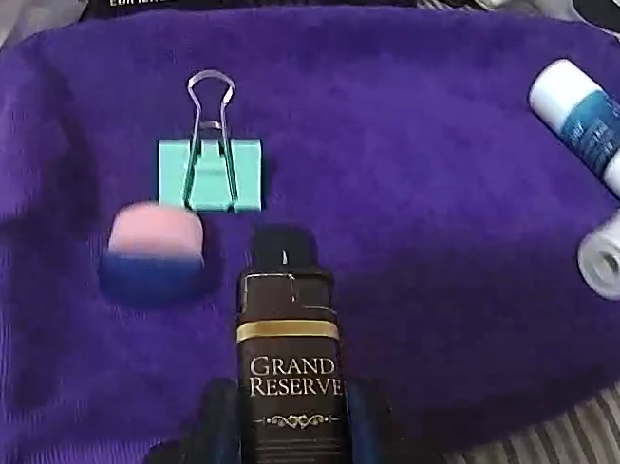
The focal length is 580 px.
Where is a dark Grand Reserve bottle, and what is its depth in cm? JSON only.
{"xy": [298, 442], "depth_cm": 11.5}
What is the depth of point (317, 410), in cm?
11.9
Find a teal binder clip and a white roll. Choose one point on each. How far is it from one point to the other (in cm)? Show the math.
Teal binder clip: pixel (208, 173), depth ≈ 22.8 cm
White roll: pixel (614, 252), depth ≈ 21.4 cm
Difference across the image ≈ 16.9 cm
Depth difference = 22.8 − 21.4 = 1.4 cm
Total distance = √(difference across the image² + depth difference²) = √(16.9² + 1.4²) = 17.0 cm
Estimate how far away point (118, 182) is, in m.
0.235
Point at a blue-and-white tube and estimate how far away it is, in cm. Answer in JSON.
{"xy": [593, 131], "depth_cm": 25.9}
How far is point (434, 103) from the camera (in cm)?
29.4
